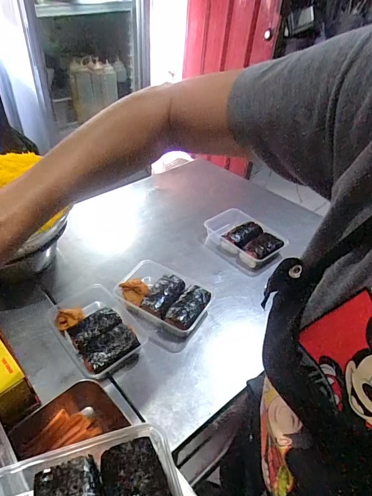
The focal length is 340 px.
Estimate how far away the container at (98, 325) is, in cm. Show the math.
Edges: (69, 297), (120, 362)
Real size ≈ 15.0 cm
Size in pixels = √((120 - 69)² + (362 - 297)²) = 83 px
Depth = focal length · real size / size in pixels = 340 · 15.0 / 83 = 61.4 cm
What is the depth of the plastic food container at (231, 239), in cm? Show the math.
Edges: (210, 218), (274, 260)
Real size ≈ 17.8 cm
Size in pixels = √((274 - 210)² + (260 - 218)²) = 77 px
Depth = focal length · real size / size in pixels = 340 · 17.8 / 77 = 78.6 cm
